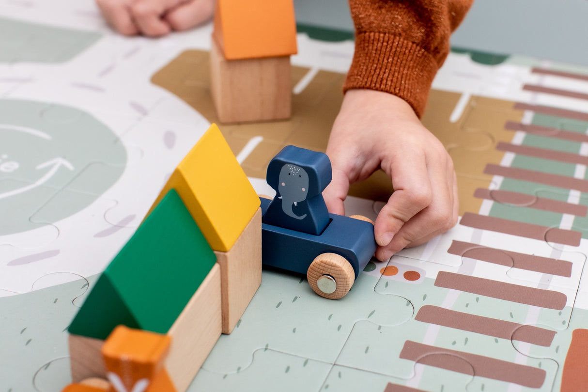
> Planning a pinch grasp on the orange block on wooden base at (250, 87): how wide is it?
0.044 m
> How far into the scene is the orange block on wooden base at (250, 87), counting from the camera?
0.685 m
